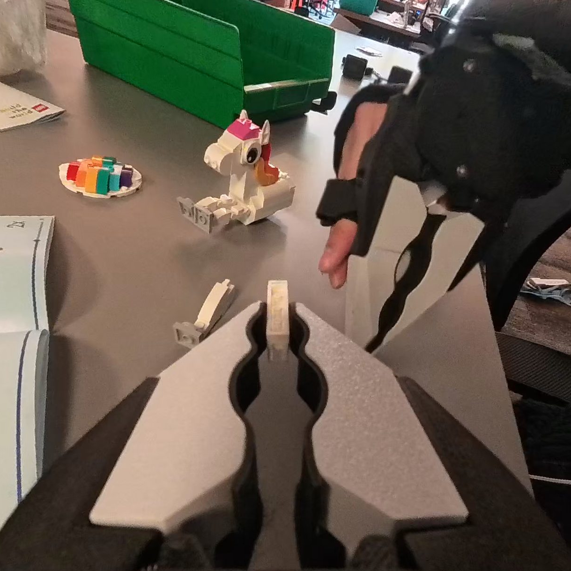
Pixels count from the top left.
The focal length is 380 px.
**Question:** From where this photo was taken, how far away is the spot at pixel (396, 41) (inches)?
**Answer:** 144.3 in

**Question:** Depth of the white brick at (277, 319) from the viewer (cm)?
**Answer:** 12.9 cm

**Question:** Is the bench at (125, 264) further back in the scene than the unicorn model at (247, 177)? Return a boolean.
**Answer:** false

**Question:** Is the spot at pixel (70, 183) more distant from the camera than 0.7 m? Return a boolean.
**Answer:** false

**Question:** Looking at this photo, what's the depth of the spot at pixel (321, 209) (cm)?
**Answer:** 22.1 cm

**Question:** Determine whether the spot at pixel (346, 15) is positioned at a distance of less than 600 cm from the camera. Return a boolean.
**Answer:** true

